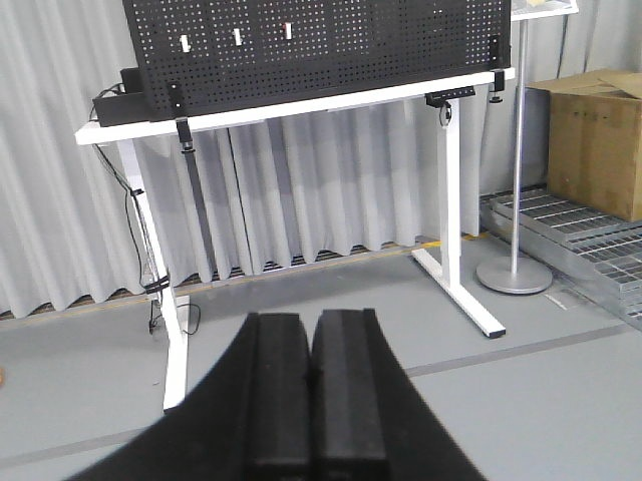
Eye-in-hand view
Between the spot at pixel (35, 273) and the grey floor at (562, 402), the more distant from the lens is the spot at pixel (35, 273).
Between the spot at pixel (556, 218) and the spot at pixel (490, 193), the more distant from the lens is the spot at pixel (490, 193).
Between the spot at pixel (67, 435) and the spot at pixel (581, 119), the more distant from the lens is the spot at pixel (581, 119).
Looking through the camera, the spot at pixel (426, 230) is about 2.34 m away.
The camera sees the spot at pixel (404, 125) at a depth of 2.09 m.
